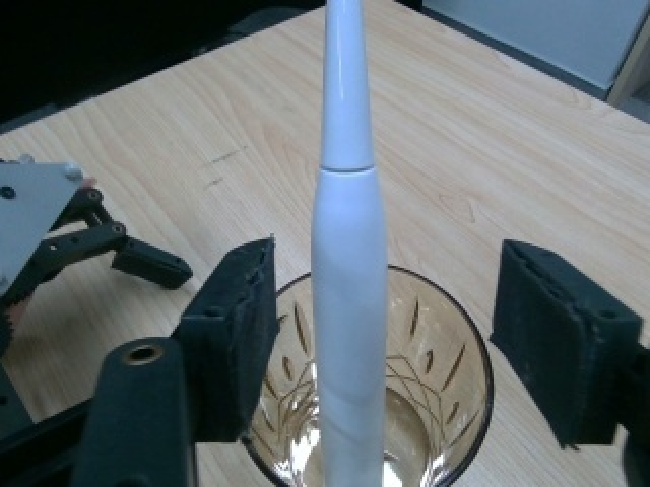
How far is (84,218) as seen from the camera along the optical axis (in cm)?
24.6

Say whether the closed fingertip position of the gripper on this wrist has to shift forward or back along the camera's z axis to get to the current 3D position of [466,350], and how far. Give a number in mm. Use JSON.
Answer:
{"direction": "forward", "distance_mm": 29}

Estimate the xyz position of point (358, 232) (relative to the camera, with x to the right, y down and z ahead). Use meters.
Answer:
(0.010, -0.003, 0.123)

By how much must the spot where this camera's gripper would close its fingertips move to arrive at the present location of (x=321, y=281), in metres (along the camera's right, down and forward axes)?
(-0.016, 0.003, 0.004)

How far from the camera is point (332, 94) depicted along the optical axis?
0.114 meters

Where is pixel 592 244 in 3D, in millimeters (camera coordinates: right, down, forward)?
(172, 1, 274)

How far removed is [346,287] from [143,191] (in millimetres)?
257

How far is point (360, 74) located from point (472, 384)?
9.8 centimetres

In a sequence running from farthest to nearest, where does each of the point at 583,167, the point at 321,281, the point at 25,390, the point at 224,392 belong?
the point at 583,167, the point at 25,390, the point at 321,281, the point at 224,392

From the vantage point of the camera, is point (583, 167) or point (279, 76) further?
point (279, 76)

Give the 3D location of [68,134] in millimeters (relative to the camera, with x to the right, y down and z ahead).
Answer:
(-212, -90, 375)

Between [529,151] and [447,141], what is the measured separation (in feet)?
0.203

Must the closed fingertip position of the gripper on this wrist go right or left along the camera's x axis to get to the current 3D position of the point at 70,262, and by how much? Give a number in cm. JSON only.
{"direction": "left", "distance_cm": 14.6}

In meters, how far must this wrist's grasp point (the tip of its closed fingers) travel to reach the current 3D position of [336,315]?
0.018

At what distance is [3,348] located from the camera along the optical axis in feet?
0.627

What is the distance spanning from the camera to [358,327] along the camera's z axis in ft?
0.382

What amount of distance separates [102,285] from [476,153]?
0.276 metres

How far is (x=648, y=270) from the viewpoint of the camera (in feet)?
0.849

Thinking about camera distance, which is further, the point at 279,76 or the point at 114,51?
the point at 114,51

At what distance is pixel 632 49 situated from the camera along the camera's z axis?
112.6 centimetres

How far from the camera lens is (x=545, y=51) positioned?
1312 mm

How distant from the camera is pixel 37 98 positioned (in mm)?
1240

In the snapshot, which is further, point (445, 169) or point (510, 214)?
point (445, 169)

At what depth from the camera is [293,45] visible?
1.450 feet

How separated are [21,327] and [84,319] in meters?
0.036

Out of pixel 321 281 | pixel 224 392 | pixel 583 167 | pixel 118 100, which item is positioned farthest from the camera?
pixel 118 100

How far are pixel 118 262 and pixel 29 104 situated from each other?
1263 mm
